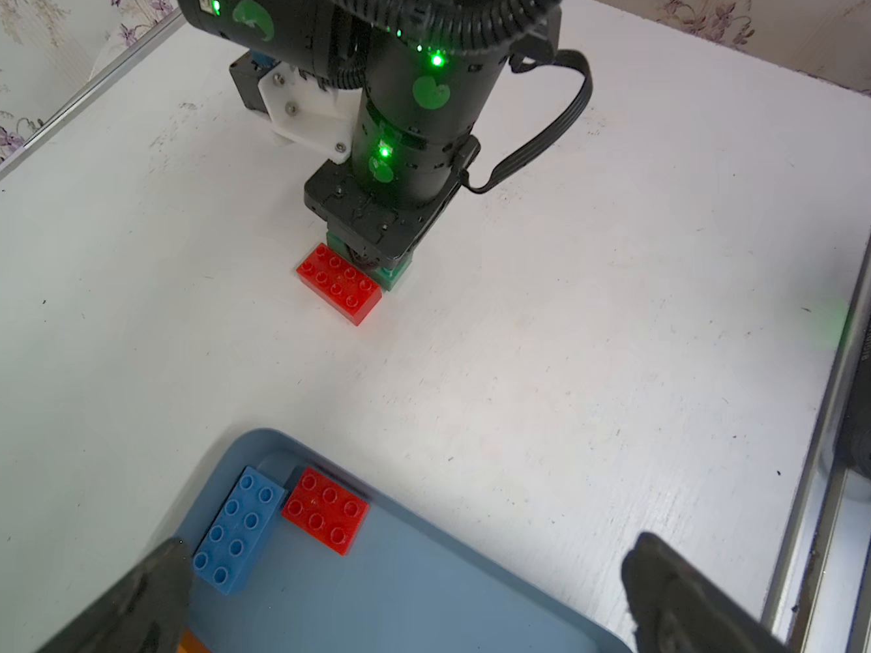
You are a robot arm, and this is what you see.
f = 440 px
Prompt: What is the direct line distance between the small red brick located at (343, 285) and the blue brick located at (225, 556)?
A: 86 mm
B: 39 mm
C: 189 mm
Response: C

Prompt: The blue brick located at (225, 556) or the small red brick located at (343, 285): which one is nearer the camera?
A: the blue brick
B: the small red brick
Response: A

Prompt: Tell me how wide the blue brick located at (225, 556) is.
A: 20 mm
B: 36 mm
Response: B

